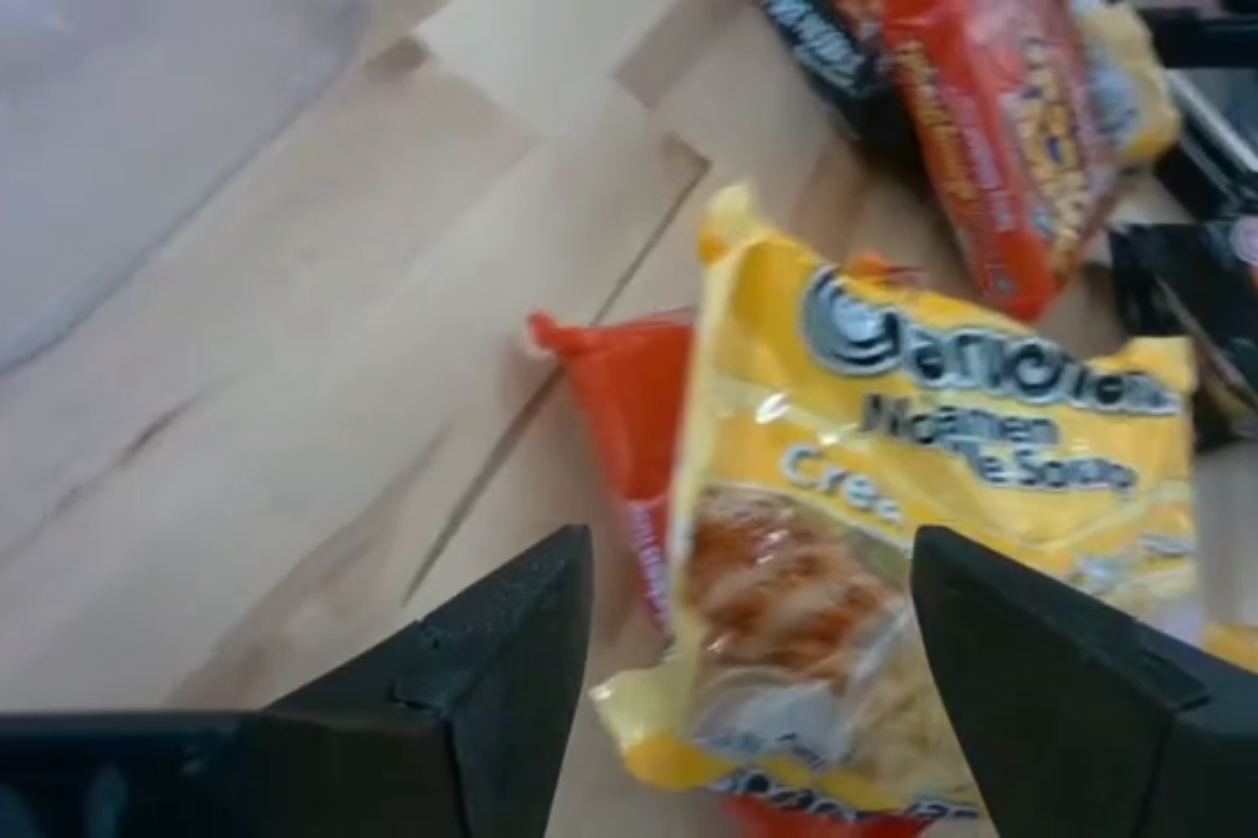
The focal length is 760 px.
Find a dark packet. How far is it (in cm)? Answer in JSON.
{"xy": [837, 54], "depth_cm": 28.1}
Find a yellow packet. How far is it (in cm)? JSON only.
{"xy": [891, 415], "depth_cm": 15.0}
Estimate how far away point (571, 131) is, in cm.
22.2
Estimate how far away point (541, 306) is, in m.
0.194
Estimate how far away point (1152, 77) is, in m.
0.306
